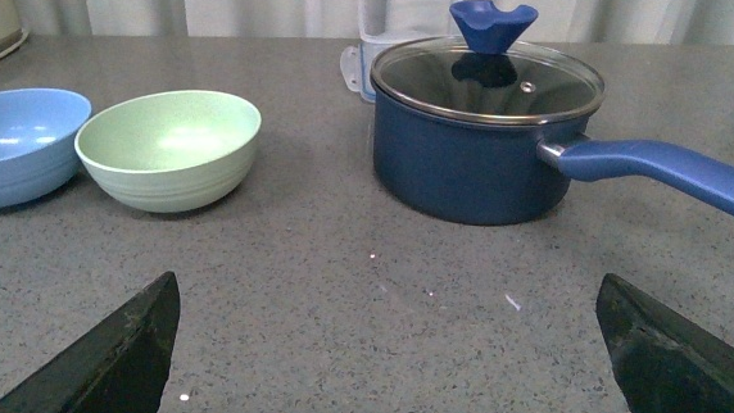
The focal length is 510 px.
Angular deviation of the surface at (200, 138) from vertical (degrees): 38
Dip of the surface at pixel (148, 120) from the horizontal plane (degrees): 68
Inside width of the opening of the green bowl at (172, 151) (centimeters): 12.4
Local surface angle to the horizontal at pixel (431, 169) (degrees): 86
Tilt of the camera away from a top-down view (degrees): 55
